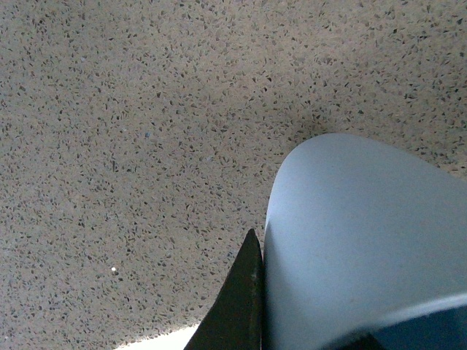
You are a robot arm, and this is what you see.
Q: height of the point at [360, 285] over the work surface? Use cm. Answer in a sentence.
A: The point at [360, 285] is 10.9 cm above the work surface.
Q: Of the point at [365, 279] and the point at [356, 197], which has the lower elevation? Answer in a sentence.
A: The one that's lower is the point at [356, 197].
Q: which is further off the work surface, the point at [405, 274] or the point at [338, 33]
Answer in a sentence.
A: The one that's higher is the point at [405, 274].
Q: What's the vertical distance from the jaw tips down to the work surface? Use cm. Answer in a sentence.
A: The fingertips are 6.5 cm off the work surface.
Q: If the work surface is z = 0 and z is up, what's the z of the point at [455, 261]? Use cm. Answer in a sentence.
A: Measured up from the work surface, the point at [455, 261] is at 11.0 cm.
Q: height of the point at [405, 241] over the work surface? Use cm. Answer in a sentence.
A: Relative to the work surface, the height of the point at [405, 241] is 10.3 cm.
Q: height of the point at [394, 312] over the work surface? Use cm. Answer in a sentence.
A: Measured up from the work surface, the point at [394, 312] is at 11.6 cm.
